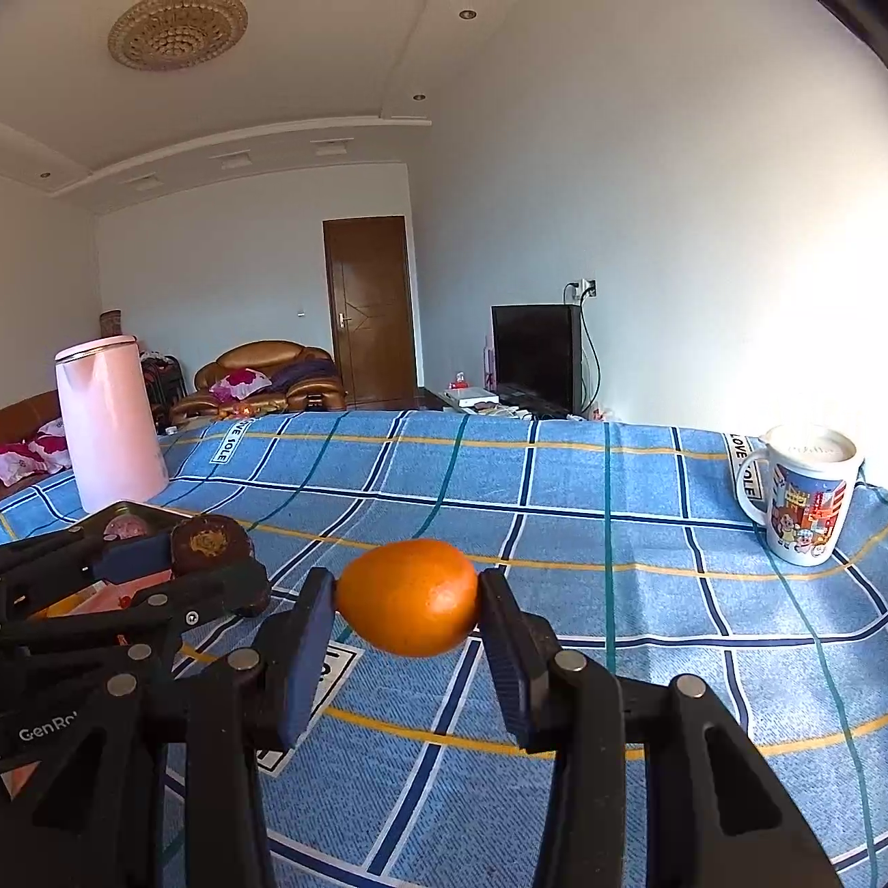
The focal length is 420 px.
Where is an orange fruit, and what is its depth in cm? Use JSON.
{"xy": [406, 596], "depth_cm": 10.2}
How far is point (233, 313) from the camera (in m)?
3.941
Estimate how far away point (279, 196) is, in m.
3.628
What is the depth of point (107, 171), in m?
2.428
